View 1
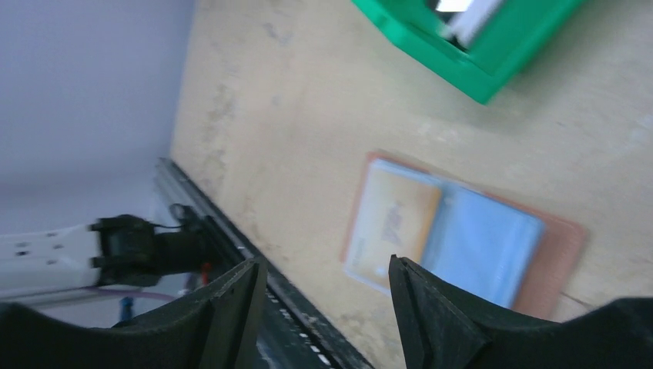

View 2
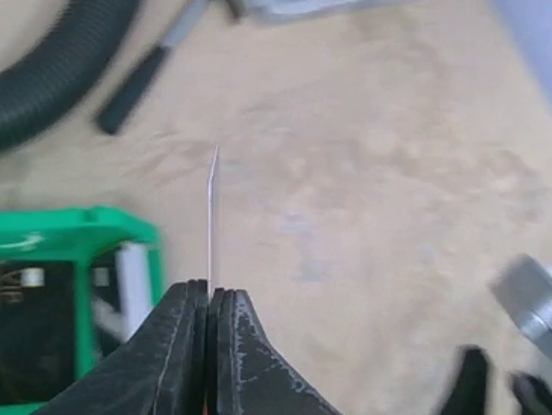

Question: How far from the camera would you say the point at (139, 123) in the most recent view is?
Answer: 461 mm

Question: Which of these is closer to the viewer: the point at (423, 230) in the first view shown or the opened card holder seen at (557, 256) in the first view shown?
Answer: The opened card holder seen at (557, 256) in the first view shown

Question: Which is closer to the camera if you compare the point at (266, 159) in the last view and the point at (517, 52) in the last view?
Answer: The point at (266, 159) in the last view

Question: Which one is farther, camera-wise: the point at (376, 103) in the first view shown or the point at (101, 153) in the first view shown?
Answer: The point at (101, 153) in the first view shown

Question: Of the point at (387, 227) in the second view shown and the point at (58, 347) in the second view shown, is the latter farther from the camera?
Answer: No

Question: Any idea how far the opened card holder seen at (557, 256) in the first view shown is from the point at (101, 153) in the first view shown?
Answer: 731 mm

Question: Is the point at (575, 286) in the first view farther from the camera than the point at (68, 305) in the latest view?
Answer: No

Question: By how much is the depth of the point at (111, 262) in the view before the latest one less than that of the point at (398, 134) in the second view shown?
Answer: 178 mm

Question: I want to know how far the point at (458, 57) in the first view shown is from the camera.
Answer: 182 mm

